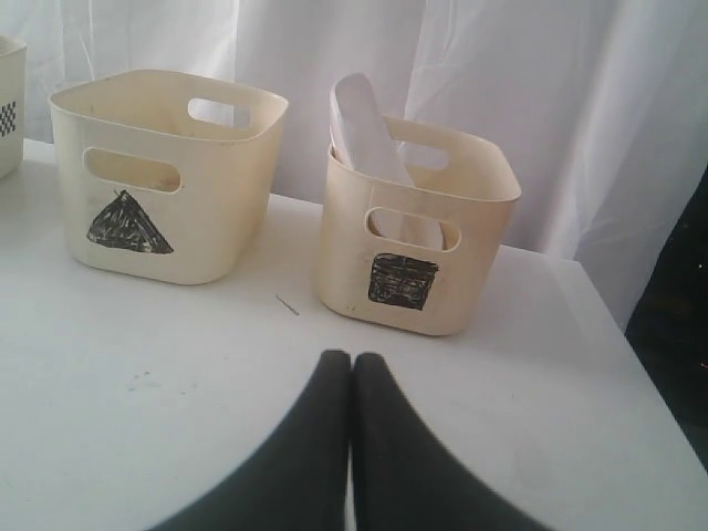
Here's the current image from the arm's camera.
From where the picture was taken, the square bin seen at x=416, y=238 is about 0.482 meters away.
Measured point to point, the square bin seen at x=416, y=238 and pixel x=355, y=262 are 0.061 meters apart.
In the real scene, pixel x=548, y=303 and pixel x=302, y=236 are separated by 0.303 meters, point to point.
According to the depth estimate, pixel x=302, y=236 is 0.685 meters from the camera.
